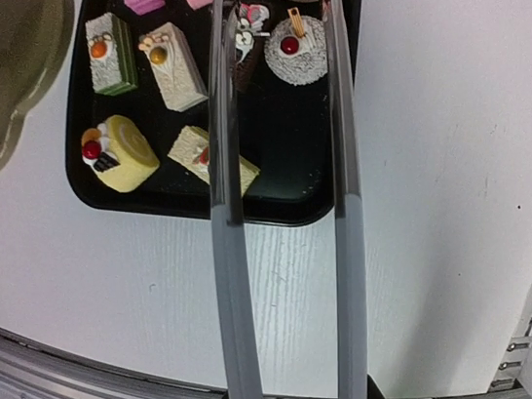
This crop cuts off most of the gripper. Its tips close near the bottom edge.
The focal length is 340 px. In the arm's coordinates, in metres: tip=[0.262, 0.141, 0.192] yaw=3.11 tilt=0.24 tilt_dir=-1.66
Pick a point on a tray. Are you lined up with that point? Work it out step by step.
Tray: at (283, 117)
Going straight down, the gripper lands at: (298, 231)
Gap right in the picture ≈ -0.011 m
Gap up in the picture ≈ 0.096 m
Picture right, in the arm's axes = (cos(yaw), sin(yaw)) = (cos(3.11), sin(3.11)) = (-1.000, 0.032)
Picture up, in the arm's axes = (-sin(yaw), cos(yaw)) = (-0.032, -1.000)
Move = gap right × picture right + gap up × picture up = -0.011 × (-1.000, 0.032) + 0.096 × (-0.032, -1.000) = (0.008, -0.096) m
Goal = tip + move = (0.262, 0.141) + (0.008, -0.096) = (0.270, 0.045) m
Distance to move = √(0.008² + (-0.096)²) = 0.096 m
Lined up (within 0.02 m)? 0.096 ≥ 0.02, so no
